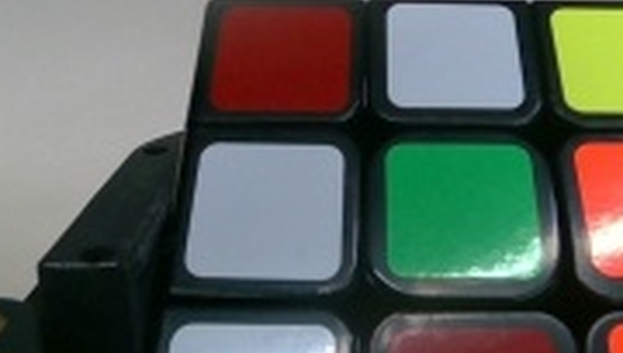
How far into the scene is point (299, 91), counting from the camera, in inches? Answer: 3.4 in
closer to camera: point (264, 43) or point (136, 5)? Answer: Point (264, 43)
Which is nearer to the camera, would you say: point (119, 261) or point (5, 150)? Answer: Point (119, 261)
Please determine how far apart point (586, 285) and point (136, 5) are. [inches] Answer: 4.9 in
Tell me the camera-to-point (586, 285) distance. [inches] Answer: 2.9 in
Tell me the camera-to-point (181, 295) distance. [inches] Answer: 3.0 in
